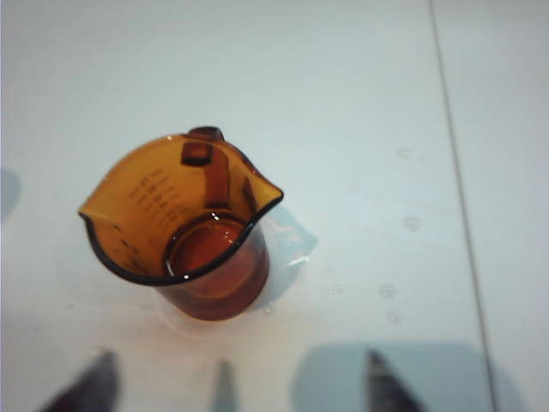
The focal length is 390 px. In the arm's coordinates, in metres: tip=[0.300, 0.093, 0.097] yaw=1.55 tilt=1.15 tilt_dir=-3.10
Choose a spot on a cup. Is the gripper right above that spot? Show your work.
Cup: pixel (184, 231)
Spot straight below the gripper: (279, 401)
Gap right in the picture: about -0.045 m
Gap up in the picture: about 0.070 m
Picture right, in the arm's axes = (cos(yaw), sin(yaw)) = (cos(1.55), sin(1.55)) = (0.021, 1.000)
Picture up, in the arm's axes = (-sin(yaw), cos(yaw)) = (-1.000, 0.021)
Move = gap right * picture right + gap up * picture up = -0.045 * (0.021, 1.000) + 0.070 * (-1.000, 0.021) = (-0.071, -0.044) m
Target = tip + move = (0.300, 0.093) + (-0.071, -0.044) = (0.229, 0.049) m
Distance to move = sqrt((-0.071)^2 + (-0.044)^2) = 0.084 m
Lined up (within 0.02 m)? 0.084 >= 0.02, so no
